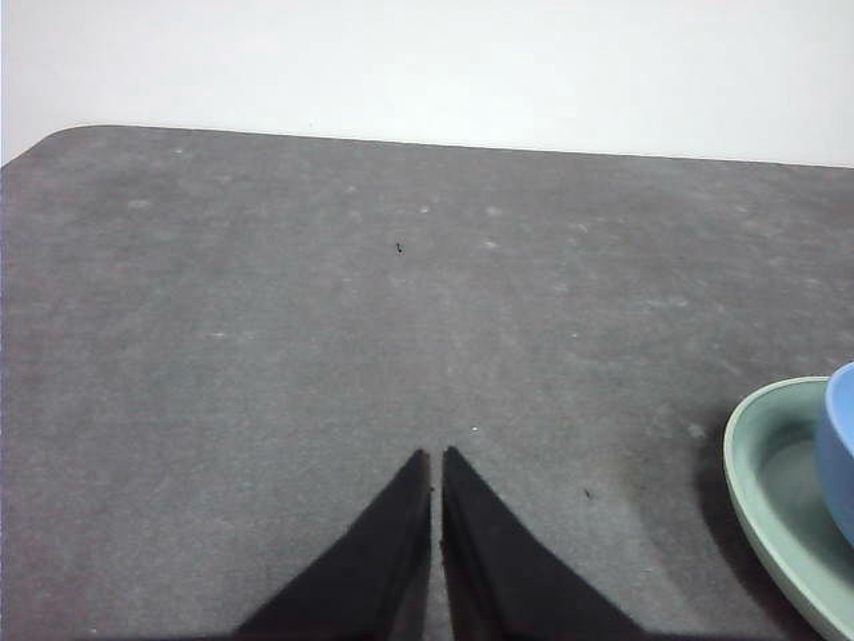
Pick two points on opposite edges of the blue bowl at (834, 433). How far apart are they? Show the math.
Real size ~ 6.2 cm
Edge pixels: (834, 374), (834, 520)
Size in pixels = 520 - 374 = 146 px
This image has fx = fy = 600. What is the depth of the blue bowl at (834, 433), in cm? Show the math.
Distance = focal length * real size / size in pixels = 600 * 6.2 / 146 = 25.5 cm
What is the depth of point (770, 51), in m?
0.714
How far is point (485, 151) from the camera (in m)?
0.725
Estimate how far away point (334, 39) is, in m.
0.655
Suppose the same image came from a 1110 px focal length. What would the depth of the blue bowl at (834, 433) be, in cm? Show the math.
Distance = focal length * real size / size in pixels = 1110 * 6.2 / 146 = 47.1 cm
